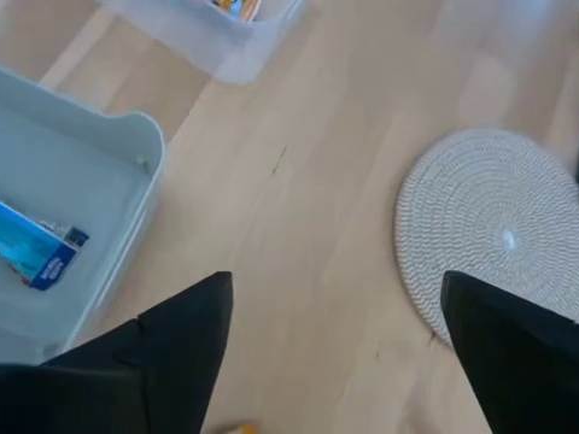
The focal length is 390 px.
<question>Camera-to-spot at 325,336 range (meters)? Tell me briefly.</question>
<answer>About 0.266 m from the camera.</answer>
<question>Camera-wise, the spot at 22,409 or the spot at 370,210, which is closer? Answer in a sentence.</question>
<answer>That would be the spot at 22,409.</answer>
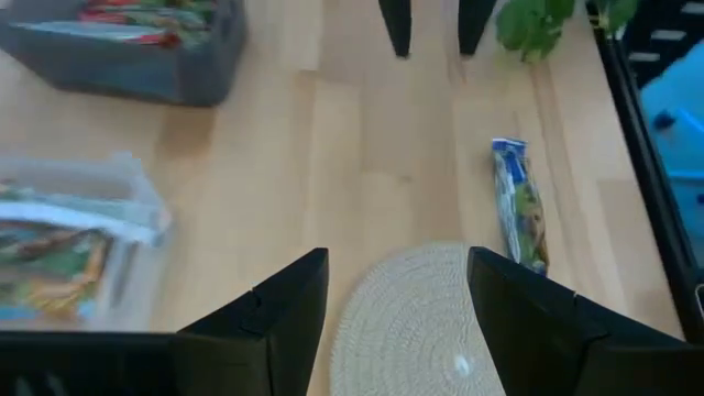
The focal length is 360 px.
<question>Camera-to-spot at 667,321 range (meters)? Tell me briefly.</question>
<answer>About 0.304 m from the camera.</answer>
<question>Camera-wise, the spot at 39,89 or the spot at 165,228, which is closer? Answer in a sentence.</question>
<answer>That would be the spot at 165,228.</answer>
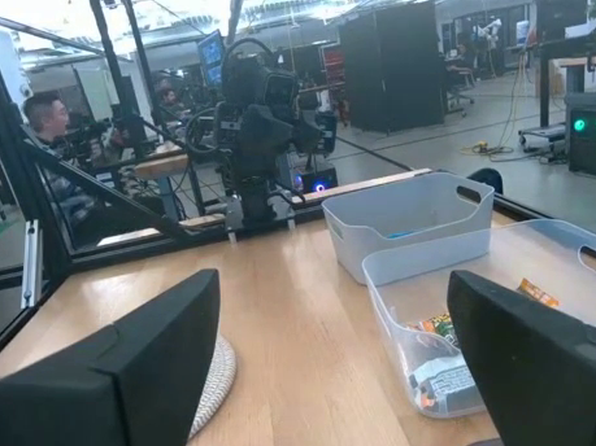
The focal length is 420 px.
<question>Camera-to-spot at 568,372 range (meters)? Tell me briefly.</question>
<answer>About 0.067 m from the camera.</answer>
<question>Camera-wise, the spot at 425,29 or the spot at 242,219, which is closer? Answer in a sentence.</question>
<answer>That would be the spot at 242,219.</answer>
